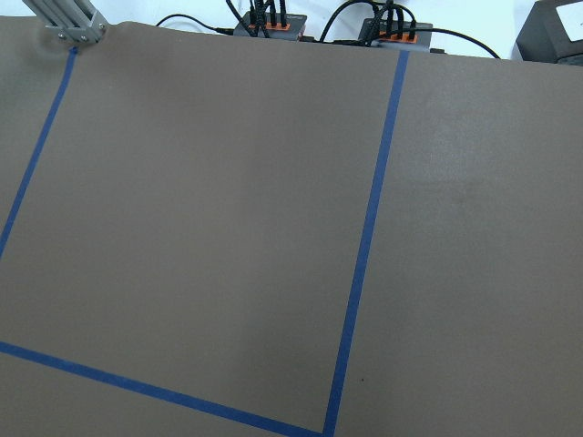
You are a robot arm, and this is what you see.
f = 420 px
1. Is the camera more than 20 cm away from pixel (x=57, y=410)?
yes
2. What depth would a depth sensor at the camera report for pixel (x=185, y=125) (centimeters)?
47.6 cm
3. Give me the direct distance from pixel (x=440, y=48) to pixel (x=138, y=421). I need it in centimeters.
55.4 cm
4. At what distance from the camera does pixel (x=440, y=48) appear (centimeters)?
54.7 cm
